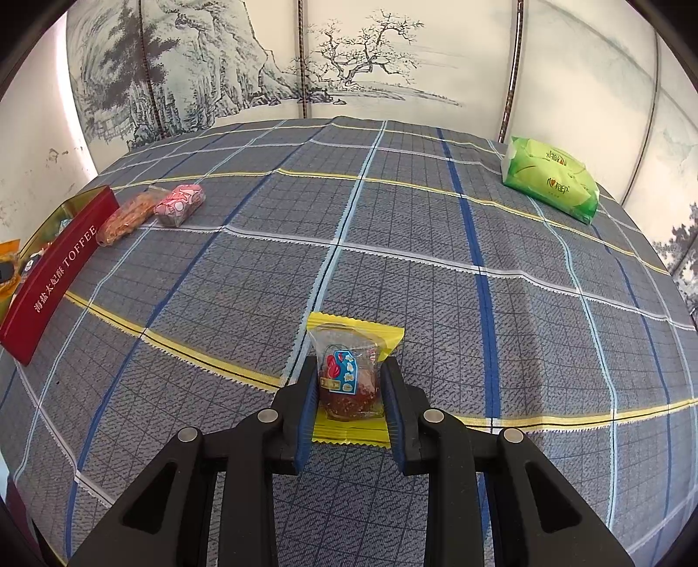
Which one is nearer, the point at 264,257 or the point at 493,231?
the point at 264,257

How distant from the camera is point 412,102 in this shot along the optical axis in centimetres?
49.3

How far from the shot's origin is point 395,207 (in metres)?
0.224

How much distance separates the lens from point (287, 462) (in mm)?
64

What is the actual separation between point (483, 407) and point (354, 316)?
0.086 metres

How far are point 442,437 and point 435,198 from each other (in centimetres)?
22.5

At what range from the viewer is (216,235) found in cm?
20.3

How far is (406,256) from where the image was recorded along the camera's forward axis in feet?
0.604

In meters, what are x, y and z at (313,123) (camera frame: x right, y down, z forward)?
(-0.071, -0.329, 0.433)

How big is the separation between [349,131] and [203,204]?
0.279m

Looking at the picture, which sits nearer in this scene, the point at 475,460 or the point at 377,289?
the point at 475,460

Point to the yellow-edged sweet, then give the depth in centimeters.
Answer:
(349, 375), 10.5 centimeters

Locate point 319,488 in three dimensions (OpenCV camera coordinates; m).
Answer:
(-0.013, 0.082, 0.093)

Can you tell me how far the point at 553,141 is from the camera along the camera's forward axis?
0.443m

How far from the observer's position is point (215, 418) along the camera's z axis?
110 mm

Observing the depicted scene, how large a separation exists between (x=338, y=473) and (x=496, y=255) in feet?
0.606

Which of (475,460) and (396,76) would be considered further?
(396,76)

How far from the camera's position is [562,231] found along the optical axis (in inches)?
8.63

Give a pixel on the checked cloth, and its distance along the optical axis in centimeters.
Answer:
(436,262), 18.0 centimeters
